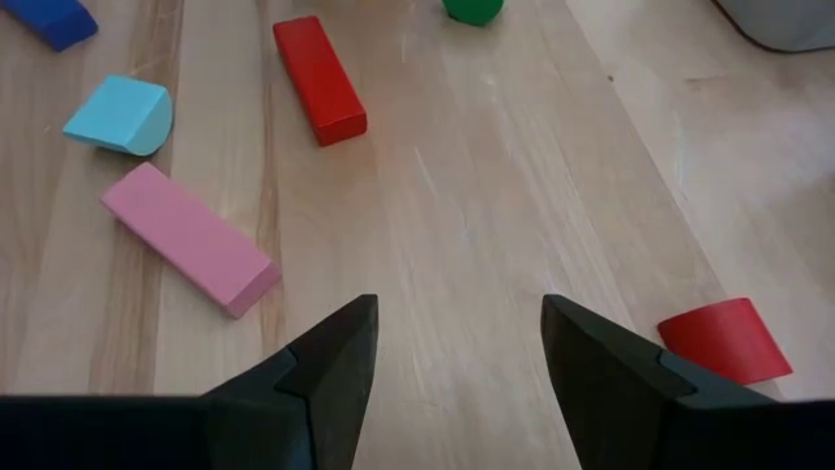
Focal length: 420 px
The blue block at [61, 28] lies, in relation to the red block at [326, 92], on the left side of it in the image.
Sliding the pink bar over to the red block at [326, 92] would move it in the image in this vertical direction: up.
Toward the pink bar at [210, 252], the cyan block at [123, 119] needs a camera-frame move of 4.8 cm right, 5.6 cm down and 2.1 cm back.
